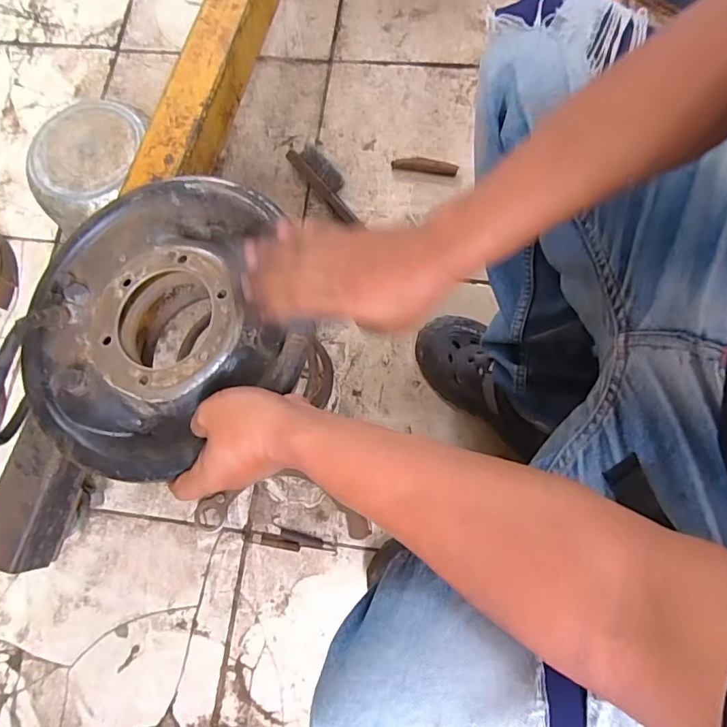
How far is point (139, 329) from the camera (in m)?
0.389
